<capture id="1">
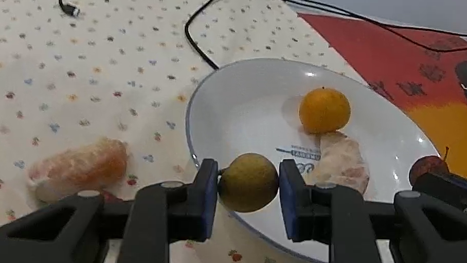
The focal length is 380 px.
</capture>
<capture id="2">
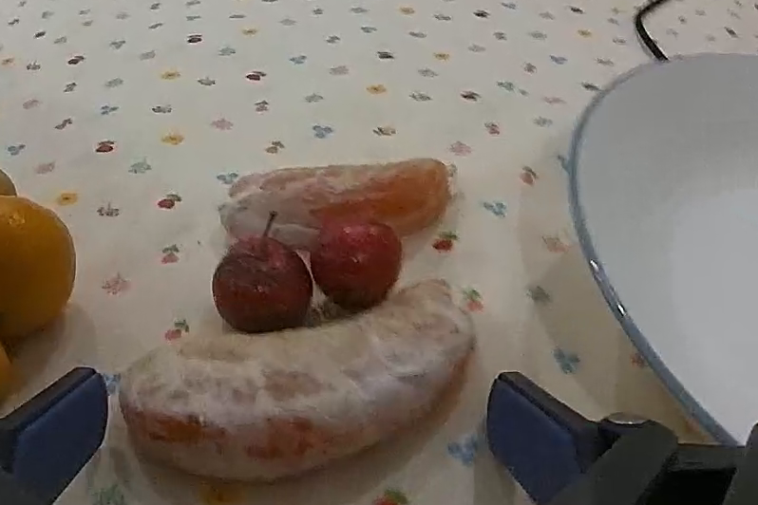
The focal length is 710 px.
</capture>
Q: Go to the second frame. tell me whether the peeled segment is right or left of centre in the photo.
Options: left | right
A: left
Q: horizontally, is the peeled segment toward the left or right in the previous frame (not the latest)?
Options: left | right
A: right
